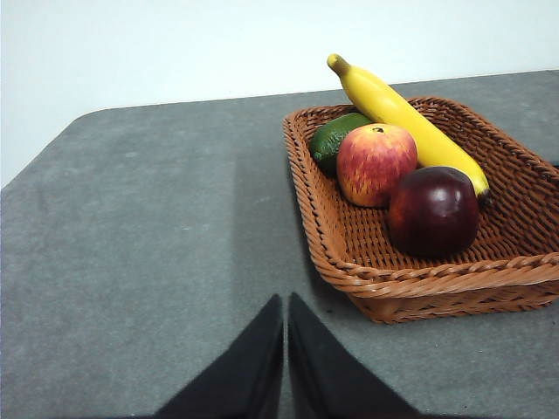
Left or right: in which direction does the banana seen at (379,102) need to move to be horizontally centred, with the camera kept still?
left

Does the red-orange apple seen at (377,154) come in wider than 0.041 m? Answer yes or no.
yes

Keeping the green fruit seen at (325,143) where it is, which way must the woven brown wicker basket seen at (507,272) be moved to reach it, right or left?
left

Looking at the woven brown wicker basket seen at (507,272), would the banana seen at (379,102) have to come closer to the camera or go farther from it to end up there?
closer

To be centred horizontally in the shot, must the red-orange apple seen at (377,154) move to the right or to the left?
left

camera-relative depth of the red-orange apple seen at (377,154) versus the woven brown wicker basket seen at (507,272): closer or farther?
farther

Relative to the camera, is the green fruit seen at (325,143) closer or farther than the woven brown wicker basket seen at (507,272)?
farther

